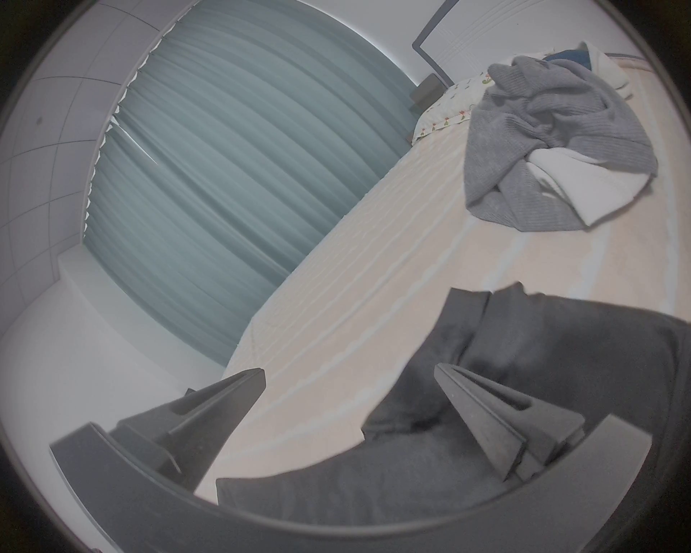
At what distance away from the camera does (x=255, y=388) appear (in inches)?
3.12

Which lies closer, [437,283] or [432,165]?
[437,283]

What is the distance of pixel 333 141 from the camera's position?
3.379 feet

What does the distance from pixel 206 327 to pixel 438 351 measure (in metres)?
2.172

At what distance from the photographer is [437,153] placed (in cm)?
49.7

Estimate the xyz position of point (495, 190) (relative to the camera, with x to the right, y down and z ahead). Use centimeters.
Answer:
(17.0, -9.7, 16.4)

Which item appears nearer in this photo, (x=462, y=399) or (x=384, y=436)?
(x=462, y=399)

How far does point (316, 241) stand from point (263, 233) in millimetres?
387

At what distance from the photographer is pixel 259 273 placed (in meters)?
1.398

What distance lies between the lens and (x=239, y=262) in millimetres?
1345

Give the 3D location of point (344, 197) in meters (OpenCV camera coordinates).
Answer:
(-0.006, -0.527, 1.194)

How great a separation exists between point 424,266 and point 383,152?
1.176m

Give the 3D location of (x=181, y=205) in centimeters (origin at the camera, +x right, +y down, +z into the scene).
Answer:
(-126.3, -54.7, 109.4)

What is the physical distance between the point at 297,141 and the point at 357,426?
1.357 metres

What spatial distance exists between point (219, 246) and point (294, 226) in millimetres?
631

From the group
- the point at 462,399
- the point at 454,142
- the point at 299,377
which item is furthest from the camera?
the point at 454,142

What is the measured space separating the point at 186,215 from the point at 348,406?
167.7cm

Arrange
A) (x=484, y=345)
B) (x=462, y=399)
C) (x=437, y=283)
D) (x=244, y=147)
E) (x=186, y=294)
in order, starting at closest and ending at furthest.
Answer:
1. (x=462, y=399)
2. (x=484, y=345)
3. (x=437, y=283)
4. (x=244, y=147)
5. (x=186, y=294)

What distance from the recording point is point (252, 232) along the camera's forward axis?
125.3 centimetres

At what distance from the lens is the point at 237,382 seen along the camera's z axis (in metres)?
0.069

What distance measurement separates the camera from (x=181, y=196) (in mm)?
1061

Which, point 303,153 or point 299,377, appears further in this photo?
point 303,153

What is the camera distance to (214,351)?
1788 millimetres
